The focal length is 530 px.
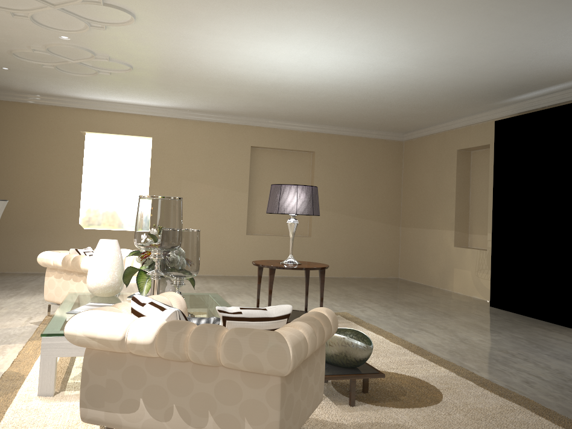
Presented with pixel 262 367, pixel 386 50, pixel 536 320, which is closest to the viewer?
pixel 262 367

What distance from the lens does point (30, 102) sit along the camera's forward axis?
23.3 ft

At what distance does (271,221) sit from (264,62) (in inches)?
141

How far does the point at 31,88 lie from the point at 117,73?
1.72m

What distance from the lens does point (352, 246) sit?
8.50 meters

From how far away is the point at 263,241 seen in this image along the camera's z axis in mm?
8077

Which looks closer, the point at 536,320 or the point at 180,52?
the point at 180,52

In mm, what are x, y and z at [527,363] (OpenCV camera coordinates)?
(1640, 1011, 3682)

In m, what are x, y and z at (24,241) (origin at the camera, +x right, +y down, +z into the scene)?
(-3.47, 0.35, 7.14)

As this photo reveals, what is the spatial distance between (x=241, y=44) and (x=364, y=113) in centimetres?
307

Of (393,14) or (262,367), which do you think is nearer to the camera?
(262,367)

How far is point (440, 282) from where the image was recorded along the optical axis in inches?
299

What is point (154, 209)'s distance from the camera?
2.77 meters

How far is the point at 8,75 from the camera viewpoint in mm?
6113

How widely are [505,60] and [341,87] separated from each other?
182 centimetres

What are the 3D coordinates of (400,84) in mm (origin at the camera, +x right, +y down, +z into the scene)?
(1211, -1373, 5582)

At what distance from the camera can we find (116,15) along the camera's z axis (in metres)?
3.99

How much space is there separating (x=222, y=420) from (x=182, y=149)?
6300 millimetres

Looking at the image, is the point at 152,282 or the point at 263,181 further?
the point at 263,181

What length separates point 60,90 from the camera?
6.74 meters

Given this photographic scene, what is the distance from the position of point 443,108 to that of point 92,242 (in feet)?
16.4

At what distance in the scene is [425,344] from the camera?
4.12m

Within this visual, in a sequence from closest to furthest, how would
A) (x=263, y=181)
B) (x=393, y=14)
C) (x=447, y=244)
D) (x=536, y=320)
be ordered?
1. (x=393, y=14)
2. (x=536, y=320)
3. (x=447, y=244)
4. (x=263, y=181)
